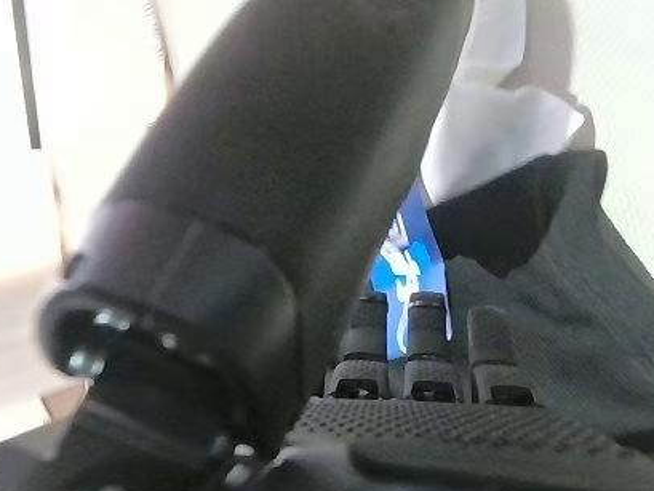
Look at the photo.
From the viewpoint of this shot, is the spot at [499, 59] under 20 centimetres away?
Nope.
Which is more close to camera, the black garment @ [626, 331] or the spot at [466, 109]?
The black garment @ [626, 331].
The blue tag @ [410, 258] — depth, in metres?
0.279 metres.
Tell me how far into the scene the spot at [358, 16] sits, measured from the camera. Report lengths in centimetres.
6.4 centimetres.
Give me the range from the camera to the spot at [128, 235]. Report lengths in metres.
0.046 metres.
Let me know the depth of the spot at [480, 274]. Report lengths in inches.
10.0 inches.
